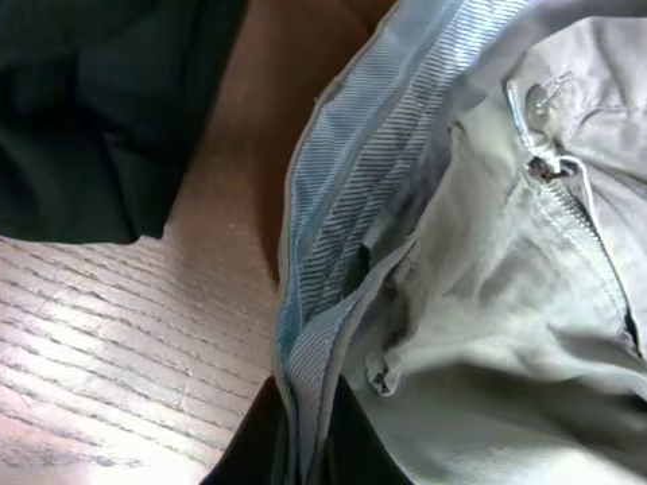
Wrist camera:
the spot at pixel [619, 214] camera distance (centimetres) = 19.0
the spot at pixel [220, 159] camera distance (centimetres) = 15.5
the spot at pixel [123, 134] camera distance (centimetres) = 12.8
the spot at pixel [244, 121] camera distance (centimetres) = 15.6
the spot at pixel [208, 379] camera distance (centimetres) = 16.6
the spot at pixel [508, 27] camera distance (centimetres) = 17.3
